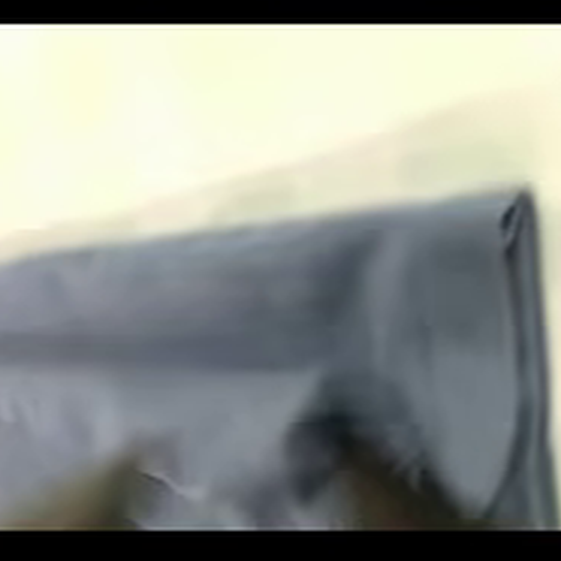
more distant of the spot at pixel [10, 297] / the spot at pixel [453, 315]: The spot at pixel [10, 297].
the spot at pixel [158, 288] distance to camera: 27.1 centimeters.
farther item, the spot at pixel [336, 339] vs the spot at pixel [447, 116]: The spot at pixel [336, 339].
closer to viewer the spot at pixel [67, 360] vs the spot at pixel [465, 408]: The spot at pixel [465, 408].
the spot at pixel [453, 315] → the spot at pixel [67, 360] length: 19.5 centimeters.
